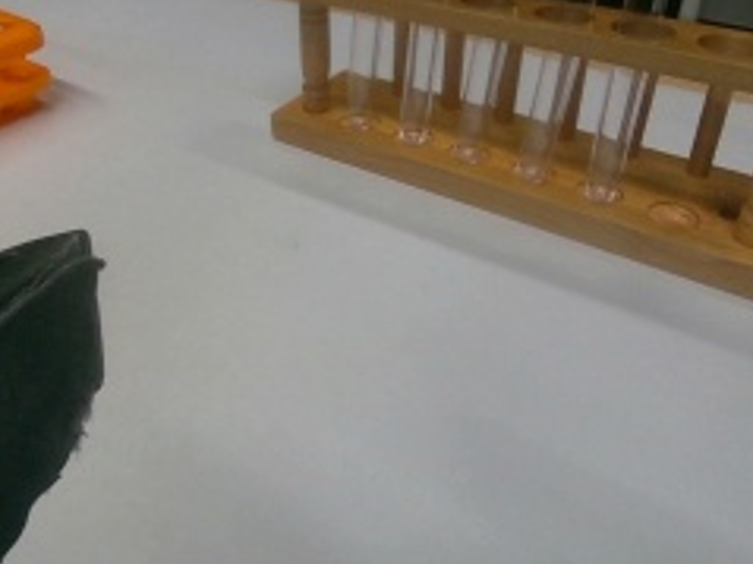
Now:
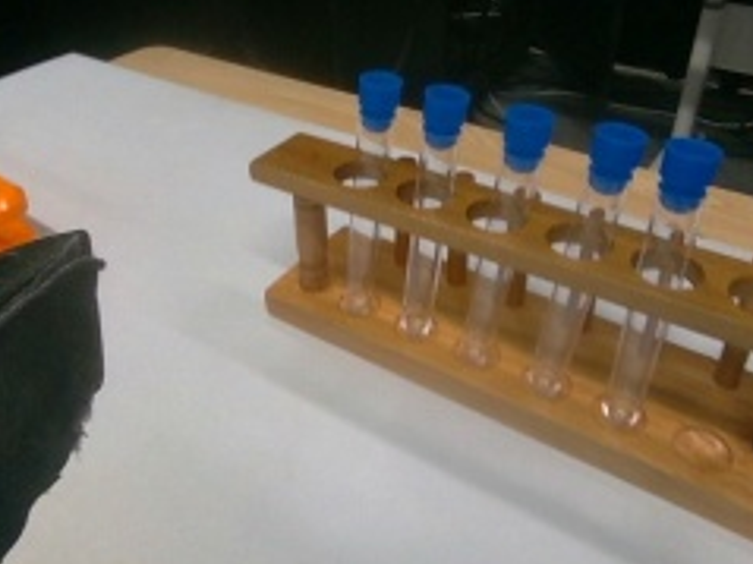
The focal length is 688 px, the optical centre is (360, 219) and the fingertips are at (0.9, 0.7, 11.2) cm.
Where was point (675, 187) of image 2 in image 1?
out of view
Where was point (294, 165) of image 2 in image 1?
out of view
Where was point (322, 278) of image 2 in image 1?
[325, 100]
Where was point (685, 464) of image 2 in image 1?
[658, 226]
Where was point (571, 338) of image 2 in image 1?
[551, 143]
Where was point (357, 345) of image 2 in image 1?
[358, 156]
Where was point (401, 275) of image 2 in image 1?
[398, 100]
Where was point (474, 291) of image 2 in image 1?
[464, 112]
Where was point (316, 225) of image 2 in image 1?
[320, 40]
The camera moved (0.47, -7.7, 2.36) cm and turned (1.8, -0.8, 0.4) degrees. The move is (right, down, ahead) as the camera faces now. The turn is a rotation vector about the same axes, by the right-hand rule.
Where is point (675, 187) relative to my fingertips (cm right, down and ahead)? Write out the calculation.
In image 1: out of view, so can't triangulate
Depth by eye ≈ 20.7 cm
Right of the camera = (x - centre x) * depth / focal length = (675 - 360) * 20.7 / 688 = 9.5 cm
Down from the camera = (y - centre y) * depth / focal length = (187 - 219) * 20.7 / 688 = -1.0 cm
Offset = (right, down, depth) - fingertips = (9.5, -1.0, 20.7) - (0.9, 0.7, 11.2) = (8.6, -1.7, 9.5) cm
Between the fingers? no
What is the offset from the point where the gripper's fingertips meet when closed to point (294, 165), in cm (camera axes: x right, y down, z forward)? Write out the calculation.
In image 1: out of view, so can't triangulate
Depth by eye ≈ 28.6 cm
Right of the camera = (x - centre x) * depth / focal length = (294 - 360) * 28.6 / 688 = -2.7 cm
Down from the camera = (y - centre y) * depth / focal length = (165 - 219) * 28.6 / 688 = -2.2 cm
Offset = (right, down, depth) - fingertips = (-2.7, -2.2, 28.6) - (0.9, 0.7, 11.2) = (-3.6, -2.9, 17.4) cm
Between the fingers? no
